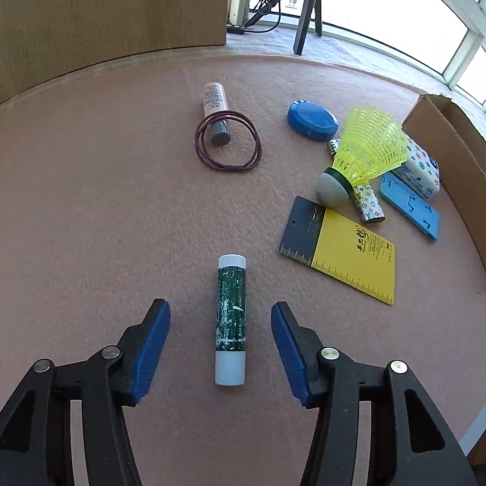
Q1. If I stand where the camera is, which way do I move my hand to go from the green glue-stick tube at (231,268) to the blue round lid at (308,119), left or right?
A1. right

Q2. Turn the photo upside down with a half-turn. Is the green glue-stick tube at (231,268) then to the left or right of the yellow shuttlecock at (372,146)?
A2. right

